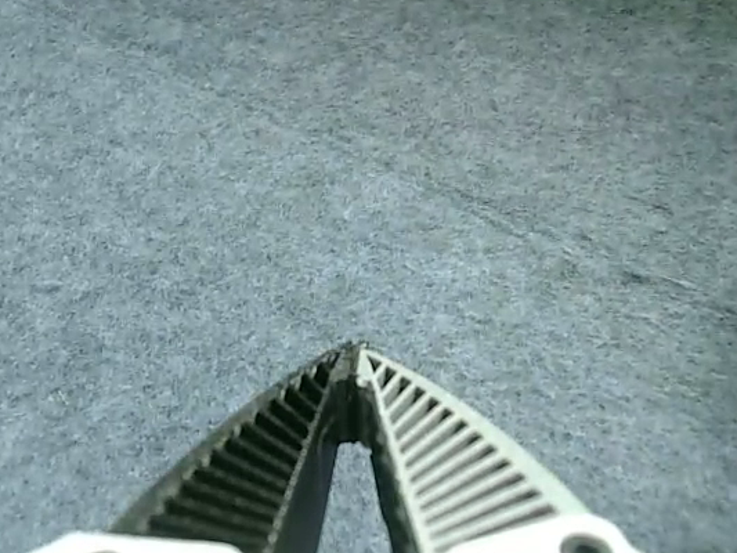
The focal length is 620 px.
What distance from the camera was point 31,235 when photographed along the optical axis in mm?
263

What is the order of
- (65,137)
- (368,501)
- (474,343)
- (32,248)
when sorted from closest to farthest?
(368,501), (474,343), (32,248), (65,137)

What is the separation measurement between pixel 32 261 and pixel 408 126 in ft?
0.544

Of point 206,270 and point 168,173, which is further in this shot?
point 168,173

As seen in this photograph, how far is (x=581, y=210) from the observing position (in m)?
0.242

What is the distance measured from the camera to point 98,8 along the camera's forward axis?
345 millimetres

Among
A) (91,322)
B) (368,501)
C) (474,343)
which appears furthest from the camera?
(91,322)

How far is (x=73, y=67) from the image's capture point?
1.048 ft

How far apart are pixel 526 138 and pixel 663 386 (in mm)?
116

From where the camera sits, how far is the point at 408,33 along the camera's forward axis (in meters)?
0.308

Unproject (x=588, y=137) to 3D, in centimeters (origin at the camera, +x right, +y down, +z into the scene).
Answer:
(9.3, -5.9, 26.1)

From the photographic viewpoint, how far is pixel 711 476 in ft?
0.610

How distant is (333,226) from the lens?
9.85 inches

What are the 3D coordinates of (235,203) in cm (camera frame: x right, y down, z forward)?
(-5.5, -3.0, 26.2)

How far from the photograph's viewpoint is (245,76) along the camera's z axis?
0.994ft

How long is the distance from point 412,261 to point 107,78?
7.43 inches

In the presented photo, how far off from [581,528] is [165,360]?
17.8 centimetres

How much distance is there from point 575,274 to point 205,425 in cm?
14.1

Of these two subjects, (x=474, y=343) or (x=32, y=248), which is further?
(x=32, y=248)

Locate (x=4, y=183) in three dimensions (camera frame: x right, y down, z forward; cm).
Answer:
(-16.1, -4.1, 28.1)

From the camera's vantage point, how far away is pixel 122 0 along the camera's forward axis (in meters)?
0.346

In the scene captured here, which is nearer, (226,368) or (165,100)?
(226,368)

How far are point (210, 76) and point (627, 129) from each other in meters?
0.194
